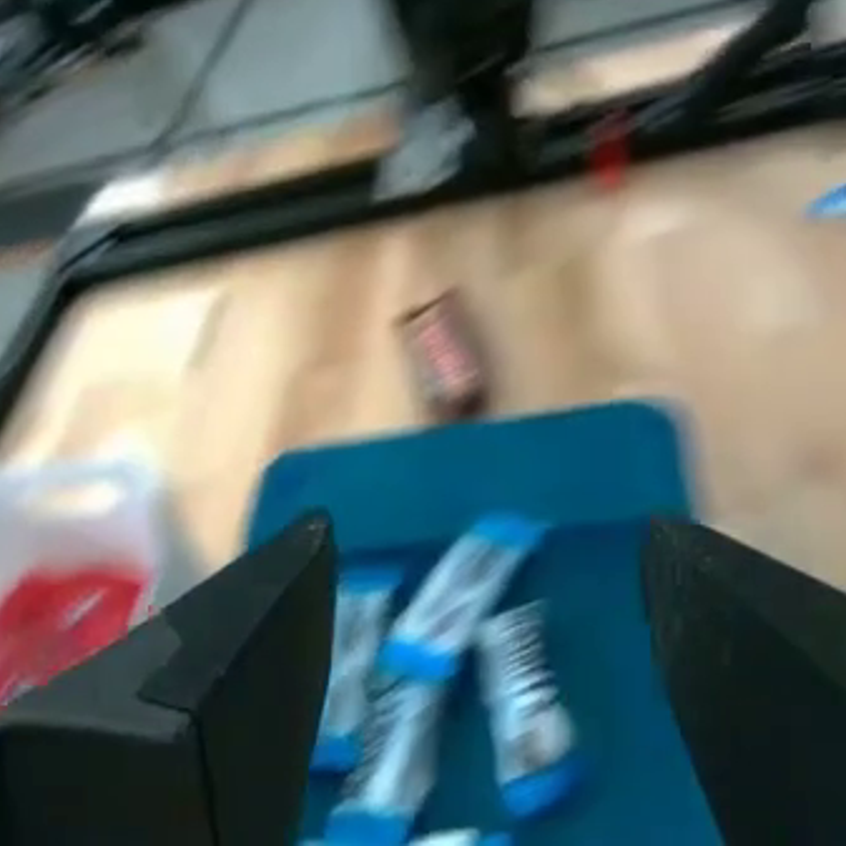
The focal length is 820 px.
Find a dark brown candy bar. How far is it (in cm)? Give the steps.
Location: (440, 335)
Endpoints: (412, 368), (479, 347)
Apparent size = √((479 - 412)² + (368 - 347)²) = 70 px
Physical size ≈ 4.2 cm
Distance = focal length × physical size / apparent size = 820 × 4.2 / 70 = 49.2 cm
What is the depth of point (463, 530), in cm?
38.7
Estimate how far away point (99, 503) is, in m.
0.404
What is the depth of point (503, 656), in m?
0.323
